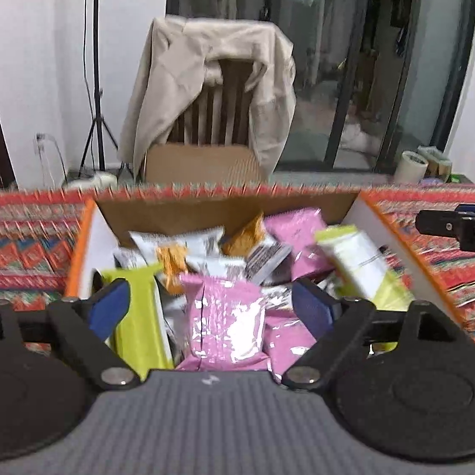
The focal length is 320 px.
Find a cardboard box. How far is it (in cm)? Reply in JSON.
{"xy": [108, 219], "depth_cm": 33.8}
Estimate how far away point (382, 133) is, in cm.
220.3
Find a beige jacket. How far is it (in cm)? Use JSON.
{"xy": [182, 50], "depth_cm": 94.3}
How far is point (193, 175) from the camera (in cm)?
95.9
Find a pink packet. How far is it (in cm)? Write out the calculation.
Pixel: (225, 312)
Endpoints: (187, 322), (264, 324)
Size in pixels = √((264 − 187)² + (324 − 322)²) = 77 px
Real size ≈ 6.0 cm
Distance = focal length × real size ÷ size in pixels = 320 × 6.0 ÷ 77 = 24.9 cm
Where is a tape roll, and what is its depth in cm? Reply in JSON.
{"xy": [412, 168], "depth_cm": 183.0}
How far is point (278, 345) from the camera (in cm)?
23.4
